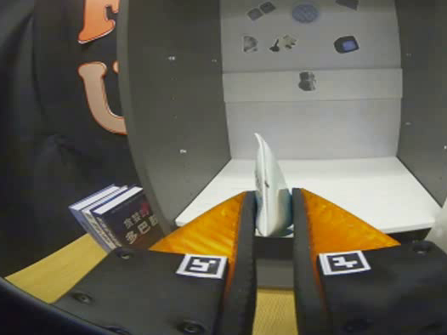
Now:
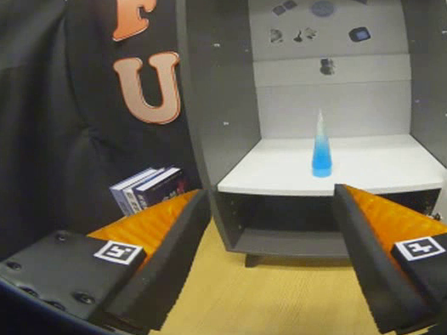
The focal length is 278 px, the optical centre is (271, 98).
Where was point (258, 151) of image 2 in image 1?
[228, 173]
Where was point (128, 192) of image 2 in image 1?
[87, 213]
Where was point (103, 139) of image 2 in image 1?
[71, 147]
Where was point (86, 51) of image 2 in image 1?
[53, 54]
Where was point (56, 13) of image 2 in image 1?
[25, 12]
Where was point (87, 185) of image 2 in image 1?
[54, 199]
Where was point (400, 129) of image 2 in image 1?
[387, 154]
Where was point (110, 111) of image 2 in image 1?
[76, 119]
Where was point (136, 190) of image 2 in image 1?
[94, 211]
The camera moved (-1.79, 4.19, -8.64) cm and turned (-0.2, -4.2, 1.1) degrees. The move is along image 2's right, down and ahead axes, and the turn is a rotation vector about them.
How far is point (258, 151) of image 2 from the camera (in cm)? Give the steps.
In image 1: (228, 173)
Lens distortion: too large to triangulate
Depth ≈ 60.7 cm
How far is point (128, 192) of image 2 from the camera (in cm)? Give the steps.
In image 1: (87, 213)
Lens distortion: too large to triangulate
Depth ≈ 60.6 cm
